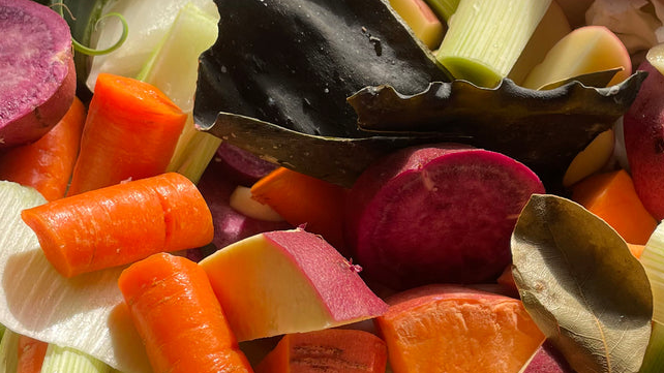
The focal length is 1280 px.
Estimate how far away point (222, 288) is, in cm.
32.5
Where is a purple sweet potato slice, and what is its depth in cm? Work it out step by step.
Location: (436, 215)
Endpoints: (348, 239), (543, 188)
Apparent size = √((543 - 348)² + (239 - 188)²) = 202 px
Actual size ≈ 5.3 cm
Distance = focal length × actual size / apparent size = 1280 × 5.3 / 202 = 33.6 cm
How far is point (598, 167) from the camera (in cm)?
36.9
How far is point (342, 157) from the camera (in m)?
0.34
